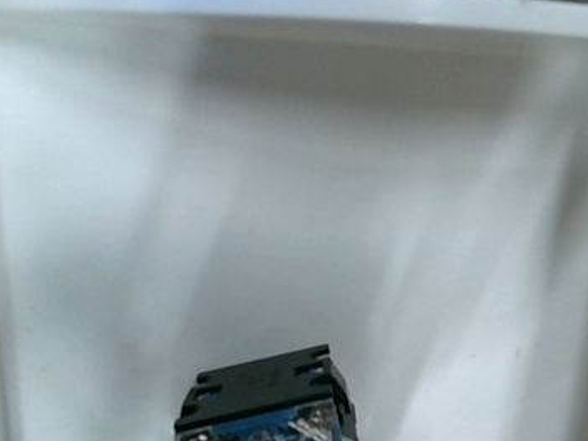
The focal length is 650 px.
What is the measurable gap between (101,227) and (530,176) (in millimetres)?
112

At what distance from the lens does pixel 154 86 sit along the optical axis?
148 millimetres

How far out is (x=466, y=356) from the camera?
0.192m

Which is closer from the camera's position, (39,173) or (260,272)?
(39,173)

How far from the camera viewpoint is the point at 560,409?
18.4 cm

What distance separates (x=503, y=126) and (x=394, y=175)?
1.24 inches

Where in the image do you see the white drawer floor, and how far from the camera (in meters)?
(295, 191), 0.171 meters

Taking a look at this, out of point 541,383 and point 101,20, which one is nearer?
point 101,20

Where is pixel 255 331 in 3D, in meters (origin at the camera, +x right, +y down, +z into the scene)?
(-0.010, 0.031, 0.178)

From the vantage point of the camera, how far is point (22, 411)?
164 mm

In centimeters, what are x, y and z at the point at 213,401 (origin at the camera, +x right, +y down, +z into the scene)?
(-1.8, 4.1, 14.5)

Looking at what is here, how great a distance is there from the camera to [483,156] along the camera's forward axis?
0.175 m

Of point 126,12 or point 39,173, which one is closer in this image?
point 126,12

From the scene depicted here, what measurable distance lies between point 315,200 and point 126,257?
1.99 inches

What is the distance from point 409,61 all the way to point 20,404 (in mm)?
131

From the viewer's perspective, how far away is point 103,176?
0.151 m

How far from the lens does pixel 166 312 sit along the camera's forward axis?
172 millimetres

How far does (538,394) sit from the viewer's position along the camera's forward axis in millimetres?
187
